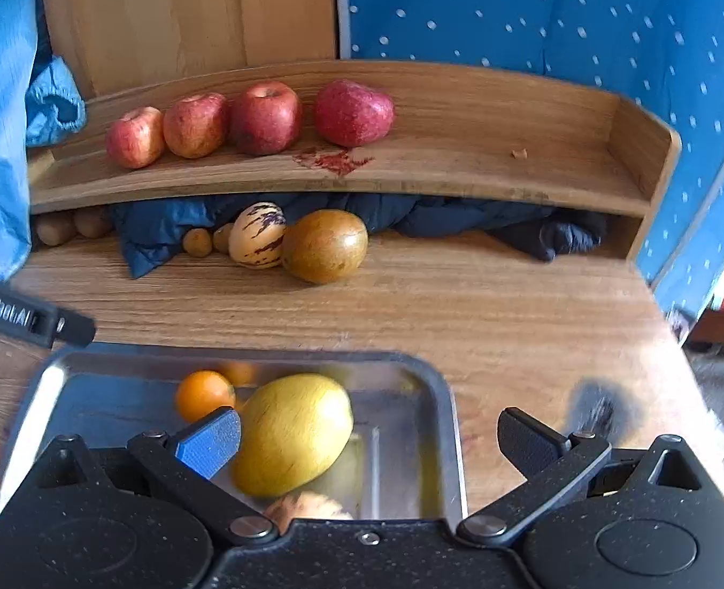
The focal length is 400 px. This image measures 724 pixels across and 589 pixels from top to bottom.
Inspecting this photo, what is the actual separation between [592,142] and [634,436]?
0.300 m

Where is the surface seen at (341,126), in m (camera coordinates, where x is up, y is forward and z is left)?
(0.140, 0.312, 0.017)

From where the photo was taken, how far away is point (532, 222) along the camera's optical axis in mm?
326

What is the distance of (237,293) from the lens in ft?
1.013

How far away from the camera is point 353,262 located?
293 mm

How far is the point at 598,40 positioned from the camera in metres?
0.281

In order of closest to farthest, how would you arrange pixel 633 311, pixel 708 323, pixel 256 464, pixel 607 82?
pixel 256 464 < pixel 633 311 < pixel 607 82 < pixel 708 323

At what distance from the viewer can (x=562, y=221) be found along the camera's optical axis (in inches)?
12.54

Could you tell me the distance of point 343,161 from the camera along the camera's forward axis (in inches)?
12.61

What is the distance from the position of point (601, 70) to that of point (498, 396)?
341 mm

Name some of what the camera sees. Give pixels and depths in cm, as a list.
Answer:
- shelf (471, 171): 30.7 cm

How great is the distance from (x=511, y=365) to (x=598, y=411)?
0.226ft

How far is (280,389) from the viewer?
0.606ft

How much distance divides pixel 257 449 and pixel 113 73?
44.3 cm

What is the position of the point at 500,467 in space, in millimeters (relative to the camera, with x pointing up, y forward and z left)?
(-98, 202, -78)

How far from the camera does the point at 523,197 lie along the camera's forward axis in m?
0.299

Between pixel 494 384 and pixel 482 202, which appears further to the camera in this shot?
pixel 482 202
